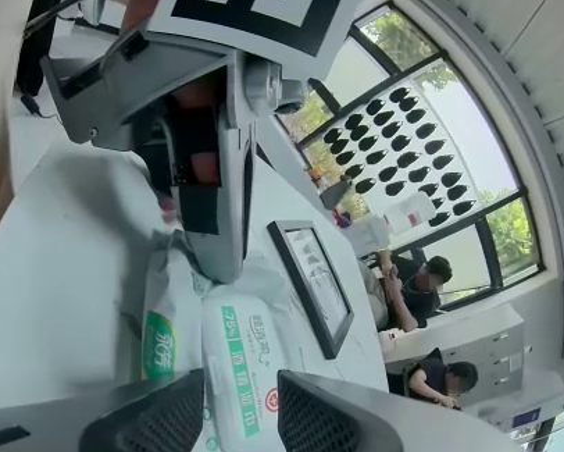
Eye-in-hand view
Prompt: Which of pixel (339, 256) and pixel (63, 395) is at the front, depth-wise?
(A) pixel (63, 395) (B) pixel (339, 256)
Response: (A) pixel (63, 395)

Prompt: Depth comparison between the pack near (236, 366) and pixel (359, 159): which is farther?
(A) the pack near (236, 366) (B) pixel (359, 159)
Response: (B) pixel (359, 159)

Prompt: what is distance of pixel (367, 384) to the camera
(A) 27 inches (B) 13 inches
Response: (B) 13 inches

Prompt: Estimate the real-world distance between pixel (63, 395) and the pack near (236, 366).
(A) 4 inches (B) 6 inches
Response: (A) 4 inches

Prompt: Pixel (245, 308) vs pixel (231, 216), which is nearer the lens?
(A) pixel (231, 216) (B) pixel (245, 308)
Response: (A) pixel (231, 216)

